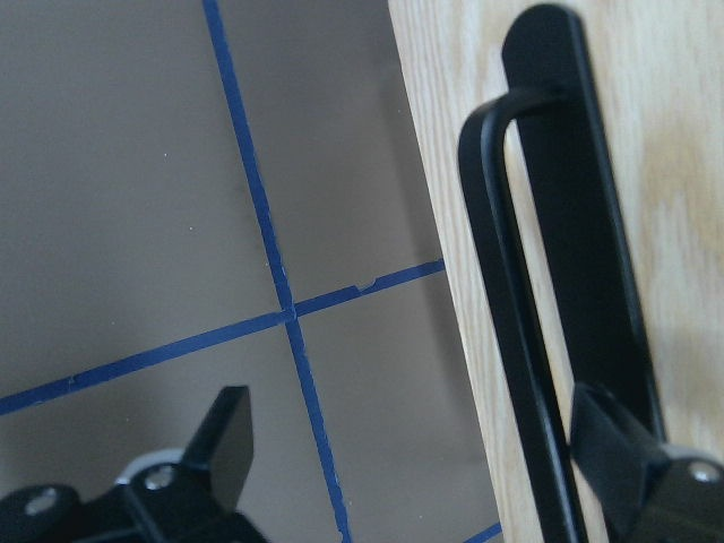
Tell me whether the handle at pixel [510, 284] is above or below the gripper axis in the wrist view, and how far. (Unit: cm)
up 3.8 cm
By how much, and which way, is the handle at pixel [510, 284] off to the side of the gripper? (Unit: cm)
right 2.6 cm
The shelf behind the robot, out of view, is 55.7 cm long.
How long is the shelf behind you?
55.7 cm
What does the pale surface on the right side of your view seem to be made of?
It seems to be made of wood, as it has a visible grain.
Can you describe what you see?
I see a black handle on a pale wooden panel, next to a grey surface crossed by blue lines, with my black gripper fingers at the bottom corners.
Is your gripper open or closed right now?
My gripper is open, with its fingers spread wide apart.
